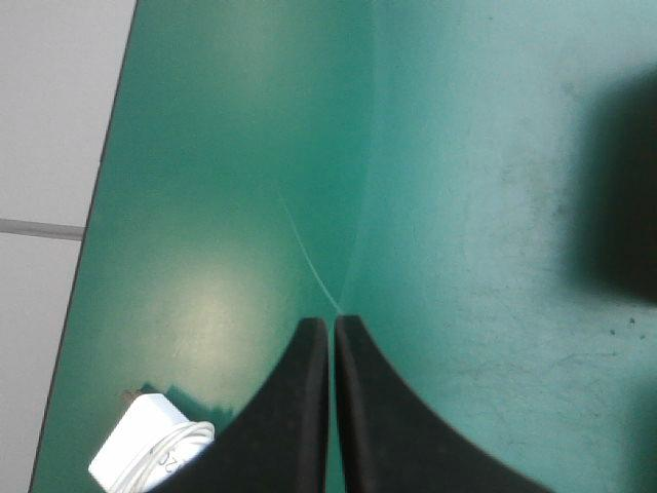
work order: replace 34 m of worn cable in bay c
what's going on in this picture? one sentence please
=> a close view of a scuffed green surface with a white charger and its coiled cable near the lower left, dark gripper fingers at the bottom and a blurry dark shape on the right.
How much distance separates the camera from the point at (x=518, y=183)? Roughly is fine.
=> ~32 centimeters
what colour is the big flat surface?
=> it's green.
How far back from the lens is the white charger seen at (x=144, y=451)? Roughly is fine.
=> ~30 centimeters
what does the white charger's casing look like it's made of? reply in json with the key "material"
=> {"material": "plastic"}
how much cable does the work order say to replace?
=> it says to replace 34 m of cable.
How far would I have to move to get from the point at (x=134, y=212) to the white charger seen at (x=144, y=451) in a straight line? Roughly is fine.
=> ~16 centimeters
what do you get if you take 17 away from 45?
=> you get 28.
